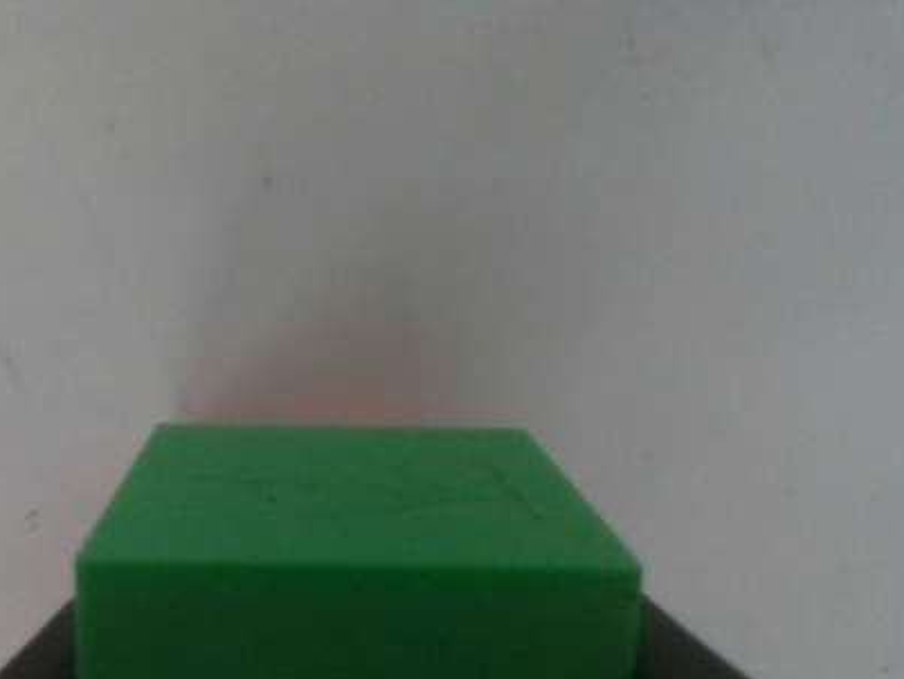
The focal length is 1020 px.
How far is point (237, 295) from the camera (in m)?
0.186
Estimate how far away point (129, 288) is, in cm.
18.4
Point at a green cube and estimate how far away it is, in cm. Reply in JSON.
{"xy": [360, 583], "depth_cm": 9.7}
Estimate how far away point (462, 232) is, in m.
0.187
